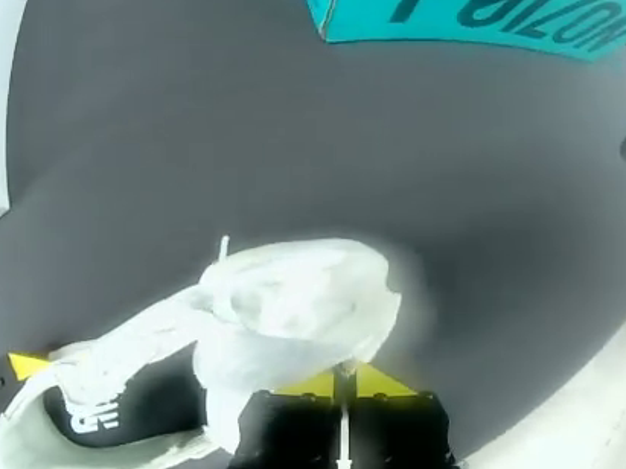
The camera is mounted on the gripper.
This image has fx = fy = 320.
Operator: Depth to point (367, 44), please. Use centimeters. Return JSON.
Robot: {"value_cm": 23.4}
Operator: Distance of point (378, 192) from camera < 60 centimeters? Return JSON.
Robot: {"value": true}
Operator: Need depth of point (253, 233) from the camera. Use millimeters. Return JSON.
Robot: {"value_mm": 218}
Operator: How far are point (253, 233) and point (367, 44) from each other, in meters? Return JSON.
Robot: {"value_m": 0.180}
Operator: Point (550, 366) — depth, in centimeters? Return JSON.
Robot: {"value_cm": 24.8}
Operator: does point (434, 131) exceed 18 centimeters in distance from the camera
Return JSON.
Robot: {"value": true}
